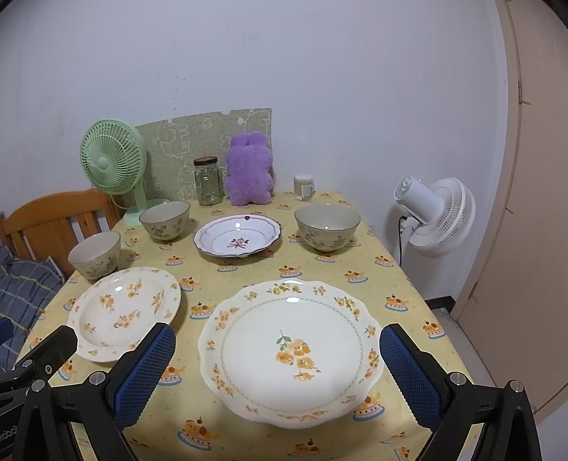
Range to point (463, 280), in mm? Spell it out.

One thousand one hundred twenty-six millimetres.

I need to know which is nearer the camera, point (368, 352) or point (166, 245).

Point (368, 352).

How far away does point (249, 289) sit from the point where this was shot, in mm? Spell it out.

Three hundred thirty-three millimetres.

Which one is more distant from the lens: point (270, 390) or point (104, 78)?

Point (104, 78).

distance camera point (381, 314)
[mm] Spell it out.

Three hundred twenty-six millimetres.

What distance separates point (381, 314) from point (249, 289), in mm? Spell it out.

One hundred ninety-seven millimetres.

Taking depth into account, what's the distance between point (104, 78) and point (270, 390), in mm? Spell it out.

Nine hundred seventy-seven millimetres.

